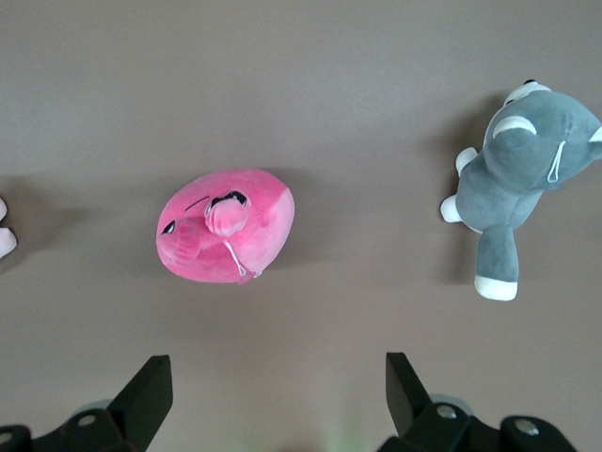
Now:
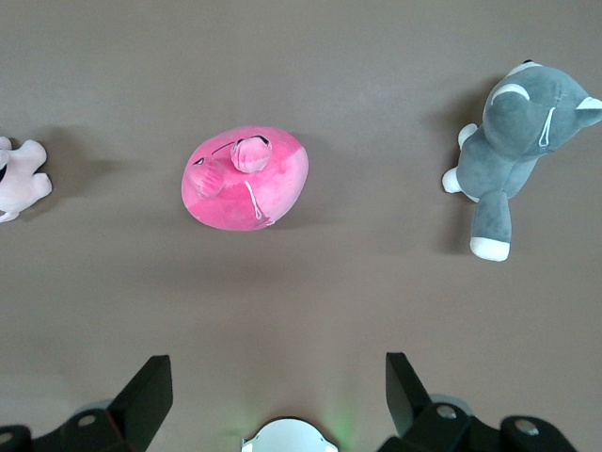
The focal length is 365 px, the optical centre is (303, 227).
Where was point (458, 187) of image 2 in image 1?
[458, 218]
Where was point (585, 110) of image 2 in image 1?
[599, 143]
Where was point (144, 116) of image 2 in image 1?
[110, 159]
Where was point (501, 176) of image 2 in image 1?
[506, 210]
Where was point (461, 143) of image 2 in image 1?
[459, 170]
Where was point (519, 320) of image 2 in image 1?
[527, 346]
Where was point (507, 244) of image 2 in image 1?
[515, 283]
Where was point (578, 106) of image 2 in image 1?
[591, 139]
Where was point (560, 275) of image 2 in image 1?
[568, 298]
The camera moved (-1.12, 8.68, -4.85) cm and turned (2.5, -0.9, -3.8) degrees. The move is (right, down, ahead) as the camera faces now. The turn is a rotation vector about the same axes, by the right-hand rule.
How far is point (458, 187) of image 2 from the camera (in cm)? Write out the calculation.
Match in image 1: (458, 218)
Lens distortion: small
Without the rotation = (458, 218) rotated by (-2.5, 0.9, 3.8) degrees = (465, 244)
Parallax in y = 244 − 187 = 57 px
Pixels from centre = 244 − 227 = 17 px
Depth = (focal length × move down − pixels from centre × move ahead) / parallax = (365 × 8.68 − 17 × (-4.85)) / 57 = (3168.2 − (-82.45)) / 57 = 3250.65 / 57 = 57.0 cm
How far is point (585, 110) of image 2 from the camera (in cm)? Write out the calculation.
Match in image 1: (599, 143)
Lens distortion: small
Without the rotation = (599, 143) rotated by (-2.5, 0.9, 3.8) degrees = (611, 179)
Parallax in y = 179 − 110 = 69 px
Pixels from centre = 179 − 227 = -48 px
Depth = (focal length × move down − pixels from centre × move ahead) / parallax = (365 × 8.68 − (-48) × (-4.85)) / 69 = (3168.2 − 232.8) / 69 = 2935.4 / 69 = 42.5 cm
